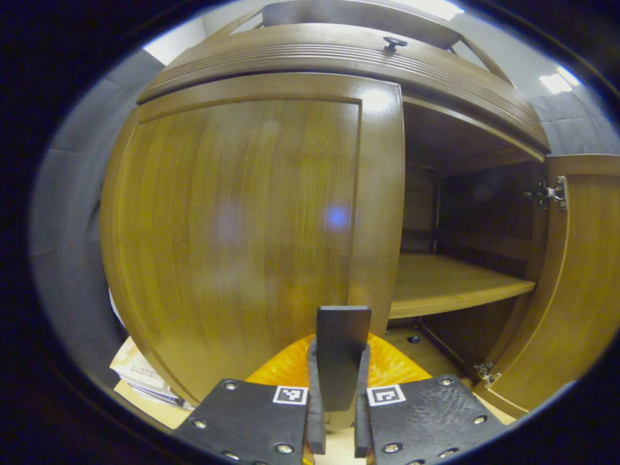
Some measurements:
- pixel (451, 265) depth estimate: 32.1 cm
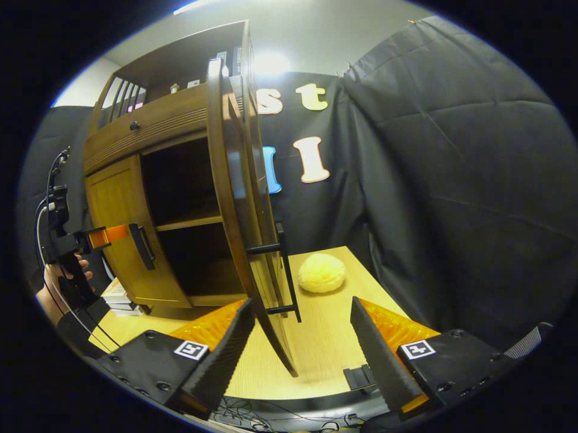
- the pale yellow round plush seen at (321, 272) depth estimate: 61.1 cm
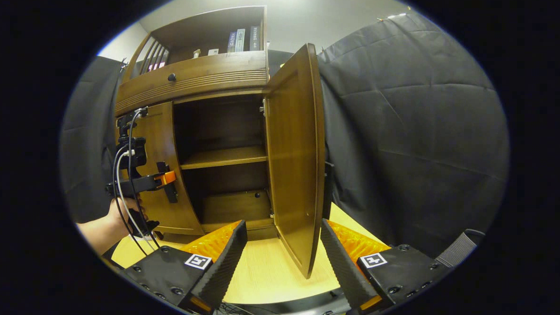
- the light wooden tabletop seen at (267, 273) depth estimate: 35.1 cm
